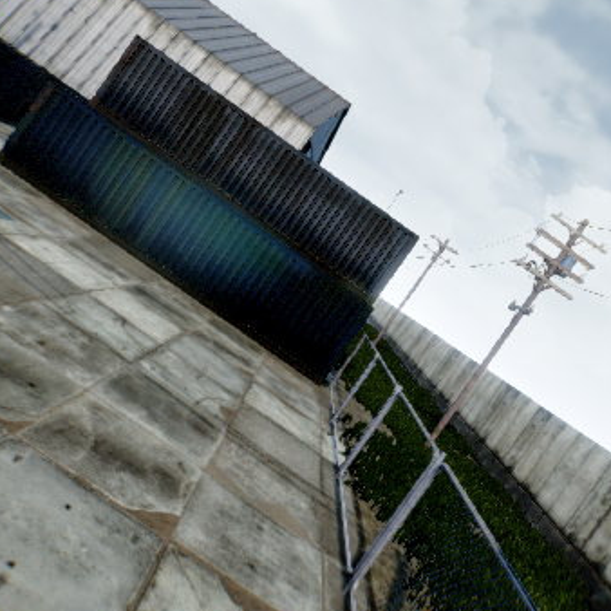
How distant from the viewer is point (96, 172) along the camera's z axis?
1800 centimetres

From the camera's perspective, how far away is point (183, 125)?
20282mm

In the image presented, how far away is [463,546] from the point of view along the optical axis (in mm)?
12947

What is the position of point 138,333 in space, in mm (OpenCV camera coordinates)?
(-3326, 529, 11772)

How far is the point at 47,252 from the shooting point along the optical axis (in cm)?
1283

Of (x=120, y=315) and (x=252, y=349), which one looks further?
(x=252, y=349)

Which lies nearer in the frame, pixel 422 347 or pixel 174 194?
pixel 174 194

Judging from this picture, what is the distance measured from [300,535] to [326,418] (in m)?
7.02

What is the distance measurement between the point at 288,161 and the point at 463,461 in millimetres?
12895

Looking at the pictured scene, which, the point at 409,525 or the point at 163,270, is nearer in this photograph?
the point at 409,525

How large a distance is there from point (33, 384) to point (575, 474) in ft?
58.6

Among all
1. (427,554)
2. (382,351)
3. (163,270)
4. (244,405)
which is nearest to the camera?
(427,554)

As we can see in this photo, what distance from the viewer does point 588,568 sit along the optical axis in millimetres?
16288

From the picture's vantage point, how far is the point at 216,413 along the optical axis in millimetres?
10533

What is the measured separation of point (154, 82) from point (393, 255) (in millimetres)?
10395

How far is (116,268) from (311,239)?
7408 millimetres

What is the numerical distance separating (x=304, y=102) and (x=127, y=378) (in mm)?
42994

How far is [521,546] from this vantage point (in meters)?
15.2

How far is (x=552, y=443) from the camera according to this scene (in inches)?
853

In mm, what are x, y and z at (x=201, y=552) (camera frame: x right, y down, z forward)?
(-1113, 2655, 6469)

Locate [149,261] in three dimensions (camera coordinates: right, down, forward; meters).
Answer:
(-4.84, -1.42, 18.19)

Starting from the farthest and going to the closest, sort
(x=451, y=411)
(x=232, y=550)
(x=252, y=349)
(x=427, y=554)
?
(x=451, y=411) → (x=252, y=349) → (x=427, y=554) → (x=232, y=550)

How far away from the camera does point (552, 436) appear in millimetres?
21974
